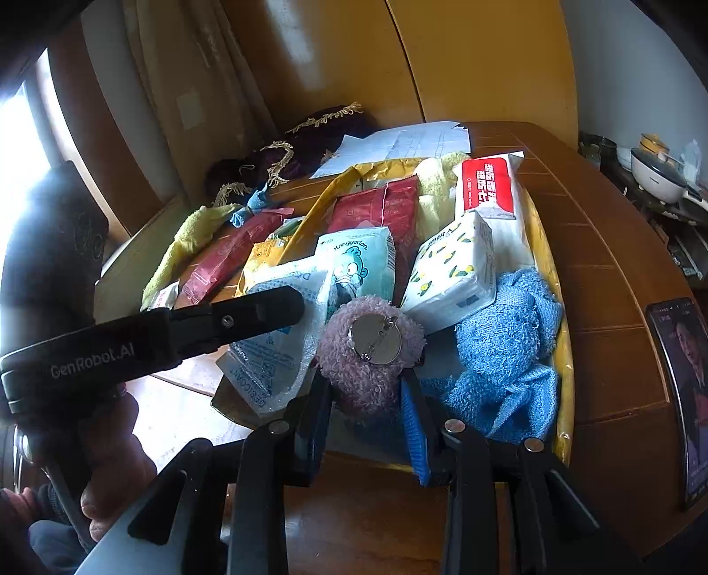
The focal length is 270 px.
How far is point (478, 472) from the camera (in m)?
0.056
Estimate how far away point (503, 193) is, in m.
0.177
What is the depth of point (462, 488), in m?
0.052
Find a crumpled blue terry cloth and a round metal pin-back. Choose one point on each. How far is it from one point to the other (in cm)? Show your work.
Crumpled blue terry cloth: pixel (505, 350), depth ≈ 11.2 cm
Round metal pin-back: pixel (370, 354), depth ≈ 10.9 cm
Difference in the image plane ≈ 6.3 cm
Depth difference = 11.2 − 10.9 = 0.3 cm
Straight-line distance = √(difference in the image plane² + depth difference²) = √(6.3² + 0.3²) = 6.3 cm
